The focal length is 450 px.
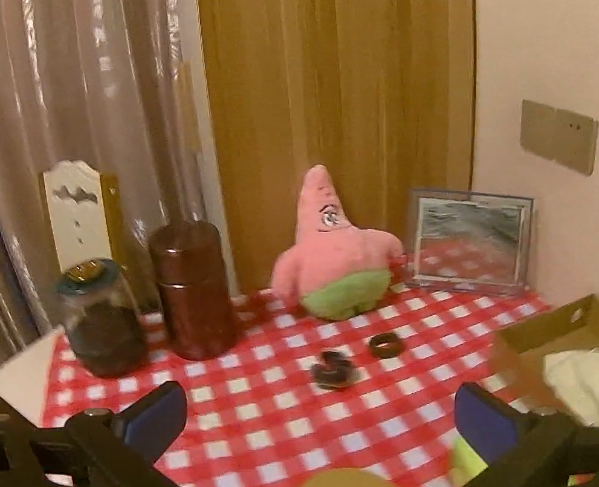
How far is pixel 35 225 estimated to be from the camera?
144.5 cm

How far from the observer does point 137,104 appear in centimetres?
139.6

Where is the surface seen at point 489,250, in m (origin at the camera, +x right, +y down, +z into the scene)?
(0.327, 0.008, 0.731)

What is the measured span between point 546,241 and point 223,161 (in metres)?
0.568

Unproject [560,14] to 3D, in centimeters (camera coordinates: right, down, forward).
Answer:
(39.3, -36.3, 54.6)

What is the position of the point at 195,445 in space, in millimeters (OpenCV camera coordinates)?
(-135, 254, 525)

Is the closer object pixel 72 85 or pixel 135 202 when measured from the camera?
pixel 72 85

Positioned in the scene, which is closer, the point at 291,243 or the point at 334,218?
the point at 334,218

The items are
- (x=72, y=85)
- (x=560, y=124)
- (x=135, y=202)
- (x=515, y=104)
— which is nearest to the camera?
(x=560, y=124)

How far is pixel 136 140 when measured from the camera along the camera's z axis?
1.446m

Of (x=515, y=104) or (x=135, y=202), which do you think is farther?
(x=135, y=202)

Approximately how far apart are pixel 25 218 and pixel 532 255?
1573mm

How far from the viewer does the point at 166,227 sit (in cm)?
66.6

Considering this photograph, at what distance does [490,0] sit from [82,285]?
833mm

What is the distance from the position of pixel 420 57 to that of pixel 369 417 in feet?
1.999

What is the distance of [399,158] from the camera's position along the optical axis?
82.0 cm

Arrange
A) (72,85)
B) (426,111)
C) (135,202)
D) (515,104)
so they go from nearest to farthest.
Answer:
(515,104) → (426,111) → (72,85) → (135,202)

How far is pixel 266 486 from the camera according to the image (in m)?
0.466

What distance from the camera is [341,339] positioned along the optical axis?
0.692 meters

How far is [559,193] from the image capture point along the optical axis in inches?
25.80

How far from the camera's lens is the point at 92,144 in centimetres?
145.1

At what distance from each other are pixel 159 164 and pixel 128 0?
1.930 feet

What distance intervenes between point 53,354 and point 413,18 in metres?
0.862
